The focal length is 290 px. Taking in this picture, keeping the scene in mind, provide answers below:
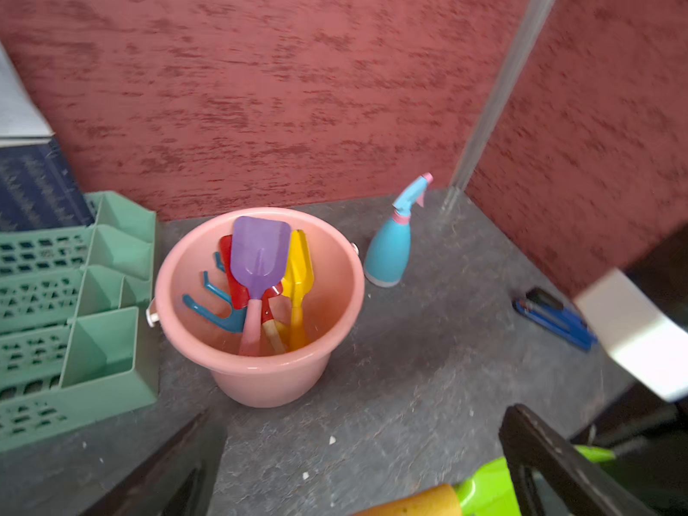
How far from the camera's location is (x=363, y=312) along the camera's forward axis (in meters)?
0.534

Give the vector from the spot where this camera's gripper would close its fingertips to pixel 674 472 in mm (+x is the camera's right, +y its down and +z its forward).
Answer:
(130, 33, 16)

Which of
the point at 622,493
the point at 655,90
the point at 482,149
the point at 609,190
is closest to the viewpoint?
the point at 622,493

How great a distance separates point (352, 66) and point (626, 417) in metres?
0.614

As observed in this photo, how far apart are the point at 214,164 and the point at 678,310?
2.147 ft

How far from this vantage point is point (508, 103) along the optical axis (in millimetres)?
718

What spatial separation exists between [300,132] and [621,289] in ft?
1.996

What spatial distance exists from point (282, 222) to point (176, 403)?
264 millimetres

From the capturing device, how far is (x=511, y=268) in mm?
674

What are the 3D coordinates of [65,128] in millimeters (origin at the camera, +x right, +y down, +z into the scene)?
(-427, -187, 474)

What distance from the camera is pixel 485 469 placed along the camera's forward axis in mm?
143

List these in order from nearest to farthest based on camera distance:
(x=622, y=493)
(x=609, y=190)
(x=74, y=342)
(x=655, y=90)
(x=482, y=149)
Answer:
(x=622, y=493) < (x=74, y=342) < (x=655, y=90) < (x=609, y=190) < (x=482, y=149)

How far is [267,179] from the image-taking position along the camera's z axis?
663 millimetres

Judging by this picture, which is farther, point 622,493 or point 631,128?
point 631,128

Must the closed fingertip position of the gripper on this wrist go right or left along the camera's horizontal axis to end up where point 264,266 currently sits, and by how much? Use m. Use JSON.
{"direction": "left", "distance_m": 0.111}

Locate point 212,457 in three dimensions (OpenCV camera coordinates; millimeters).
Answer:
(-40, 57, 91)

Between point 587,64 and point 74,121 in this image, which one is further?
point 587,64

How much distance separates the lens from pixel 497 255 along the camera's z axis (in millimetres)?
699

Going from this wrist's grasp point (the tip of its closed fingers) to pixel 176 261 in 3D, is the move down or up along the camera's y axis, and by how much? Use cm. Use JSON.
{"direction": "up", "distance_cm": 4.6}

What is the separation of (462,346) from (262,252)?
0.380 meters

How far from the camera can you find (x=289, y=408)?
1.354ft

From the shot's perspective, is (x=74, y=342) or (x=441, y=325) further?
(x=441, y=325)

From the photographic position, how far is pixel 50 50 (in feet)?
1.352

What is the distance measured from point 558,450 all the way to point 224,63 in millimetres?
596

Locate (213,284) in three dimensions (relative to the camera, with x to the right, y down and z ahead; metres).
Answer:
(-0.165, 0.031, 0.384)

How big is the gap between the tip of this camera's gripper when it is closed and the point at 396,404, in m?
0.381

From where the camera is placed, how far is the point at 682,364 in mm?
81
